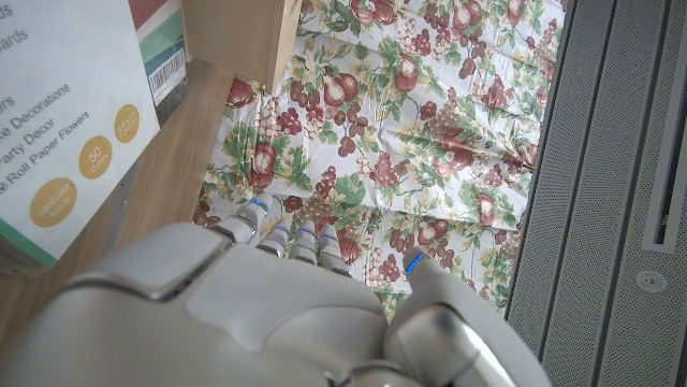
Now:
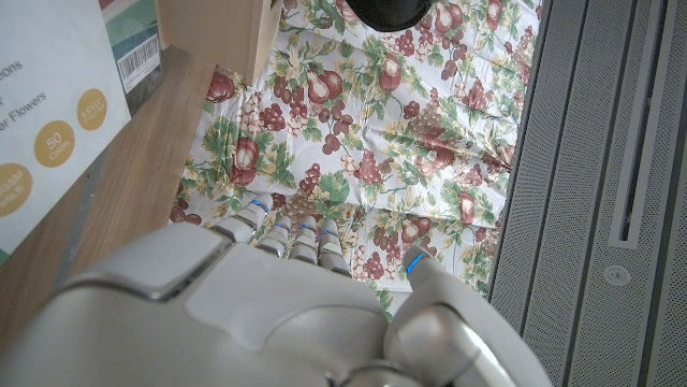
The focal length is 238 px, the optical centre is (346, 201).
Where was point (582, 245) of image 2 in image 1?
[611, 248]
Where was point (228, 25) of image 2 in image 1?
[249, 36]
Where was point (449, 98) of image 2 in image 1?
[467, 97]
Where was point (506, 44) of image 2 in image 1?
[528, 39]
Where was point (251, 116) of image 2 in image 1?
[269, 121]
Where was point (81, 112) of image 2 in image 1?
[117, 126]
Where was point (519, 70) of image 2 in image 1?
[542, 66]
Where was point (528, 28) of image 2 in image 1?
[552, 21]
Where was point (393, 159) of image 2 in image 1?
[409, 160]
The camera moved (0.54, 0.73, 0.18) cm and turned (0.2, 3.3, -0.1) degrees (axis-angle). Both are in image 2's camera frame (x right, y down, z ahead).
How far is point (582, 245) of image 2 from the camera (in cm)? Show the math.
In image 1: (611, 248)
Lens distortion: small
Without the rotation = (611, 248) rotated by (-0.2, -3.3, 0.1) degrees = (582, 246)
Shift in y = 246 - 245 = 1 px, too small to triangulate
Depth by eye ≈ 111.7 cm
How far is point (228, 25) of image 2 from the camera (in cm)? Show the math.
In image 1: (249, 36)
Lens distortion: small, but non-square pixels can throw off triangulation
Depth by eye ≈ 25.9 cm
